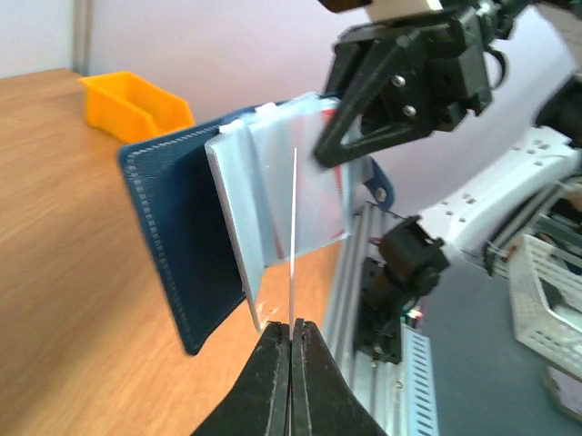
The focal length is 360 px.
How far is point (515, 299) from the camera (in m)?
0.679
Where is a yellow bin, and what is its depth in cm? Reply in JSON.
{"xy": [125, 106], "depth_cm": 59.0}
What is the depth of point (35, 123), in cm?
59.1
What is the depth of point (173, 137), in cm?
14.7
